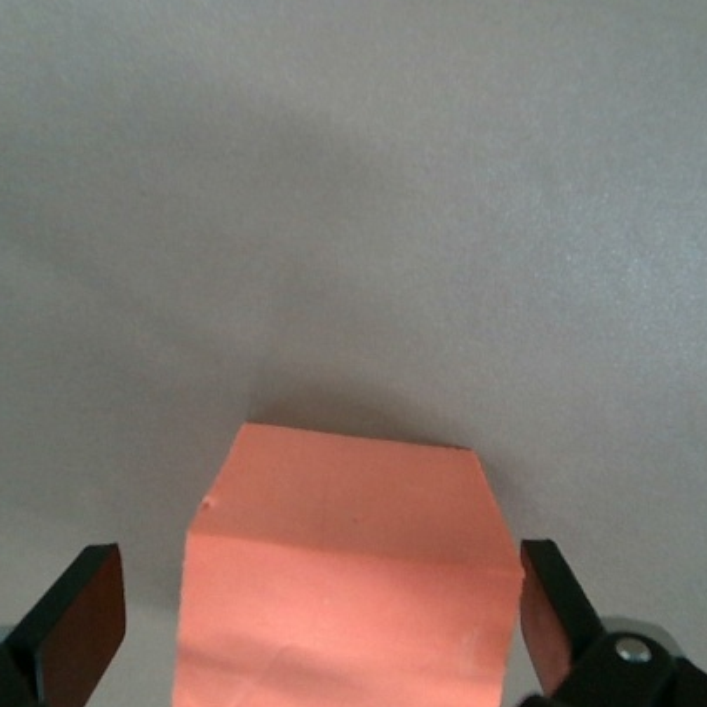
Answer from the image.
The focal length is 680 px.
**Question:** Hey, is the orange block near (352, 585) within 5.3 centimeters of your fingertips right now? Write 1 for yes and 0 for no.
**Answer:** 1

